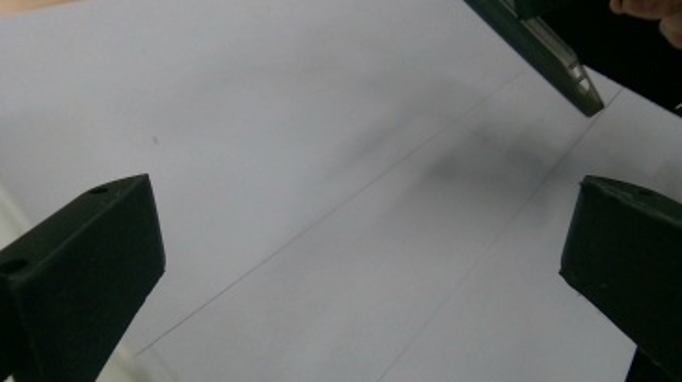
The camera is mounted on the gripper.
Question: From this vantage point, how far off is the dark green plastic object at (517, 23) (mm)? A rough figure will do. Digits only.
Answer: 241

